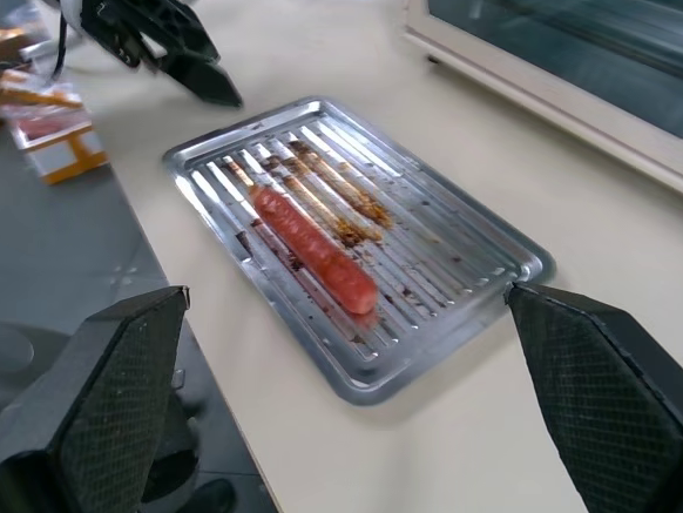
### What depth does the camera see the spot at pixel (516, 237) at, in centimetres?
28.0 centimetres.

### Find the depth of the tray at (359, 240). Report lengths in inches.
11.2 inches.

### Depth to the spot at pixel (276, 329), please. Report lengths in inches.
9.7 inches.

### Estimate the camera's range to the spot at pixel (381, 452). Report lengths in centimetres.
20.0 centimetres.

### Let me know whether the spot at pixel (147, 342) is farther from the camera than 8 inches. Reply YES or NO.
NO.

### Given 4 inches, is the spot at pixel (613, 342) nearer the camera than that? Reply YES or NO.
YES.

